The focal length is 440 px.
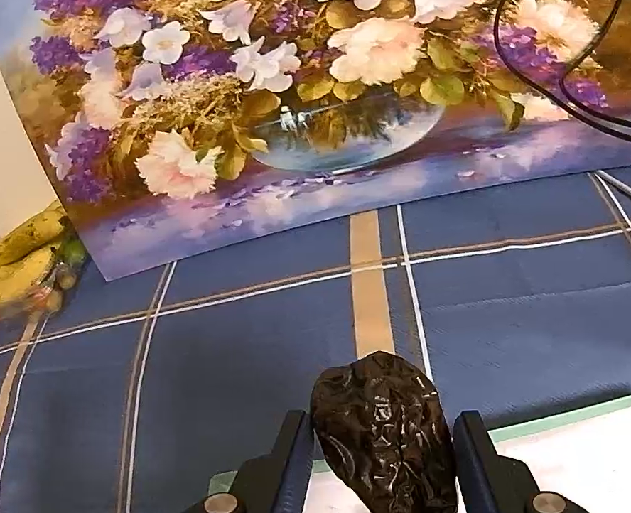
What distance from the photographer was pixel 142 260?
1.501 feet

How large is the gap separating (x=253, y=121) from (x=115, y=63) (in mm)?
145

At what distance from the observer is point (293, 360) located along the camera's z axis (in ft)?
1.040

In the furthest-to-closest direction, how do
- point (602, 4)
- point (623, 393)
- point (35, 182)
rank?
point (35, 182), point (602, 4), point (623, 393)

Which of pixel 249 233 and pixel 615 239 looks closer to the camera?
pixel 615 239

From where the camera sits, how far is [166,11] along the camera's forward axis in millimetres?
316

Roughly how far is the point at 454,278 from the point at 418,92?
0.522ft

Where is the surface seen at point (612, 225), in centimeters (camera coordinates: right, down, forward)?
(25.2, -3.4, 31.2)

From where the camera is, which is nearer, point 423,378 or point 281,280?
point 423,378

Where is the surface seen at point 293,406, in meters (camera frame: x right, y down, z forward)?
(-0.017, 0.103, 0.290)

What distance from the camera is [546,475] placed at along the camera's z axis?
0.671ft

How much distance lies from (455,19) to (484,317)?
0.240 meters

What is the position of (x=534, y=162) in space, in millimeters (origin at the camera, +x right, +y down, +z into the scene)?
(200, -93, 364)

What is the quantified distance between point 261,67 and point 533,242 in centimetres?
26.9

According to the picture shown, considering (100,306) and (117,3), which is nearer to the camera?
(117,3)

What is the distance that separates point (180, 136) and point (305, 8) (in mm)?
158

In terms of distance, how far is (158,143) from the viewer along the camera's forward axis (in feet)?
1.258

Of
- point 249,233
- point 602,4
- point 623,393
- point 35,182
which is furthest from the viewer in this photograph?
point 35,182

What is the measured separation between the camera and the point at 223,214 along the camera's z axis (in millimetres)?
423

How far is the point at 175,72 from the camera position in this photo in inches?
13.61

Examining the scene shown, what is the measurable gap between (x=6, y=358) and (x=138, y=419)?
29.3cm

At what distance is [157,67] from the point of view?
0.344 meters

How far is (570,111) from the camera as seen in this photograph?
33.1 cm
